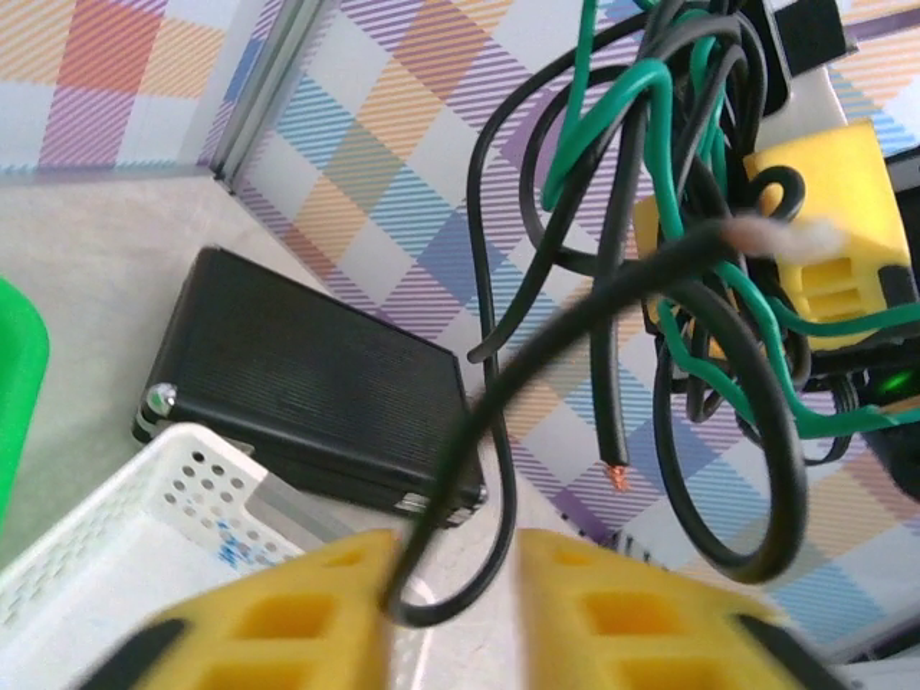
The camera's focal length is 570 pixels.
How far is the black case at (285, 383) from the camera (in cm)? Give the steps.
Physical size ~ 24.8 cm
Opposite edges: (164, 338), (440, 442)
Apparent size = sqrt((440 - 164)**2 + (442 - 338)**2) = 295 px
Depth = focal length * physical size / apparent size = 570 * 24.8 / 295 = 47.9 cm
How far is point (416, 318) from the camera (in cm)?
76.7
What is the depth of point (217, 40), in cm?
63.3
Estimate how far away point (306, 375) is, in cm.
47.8
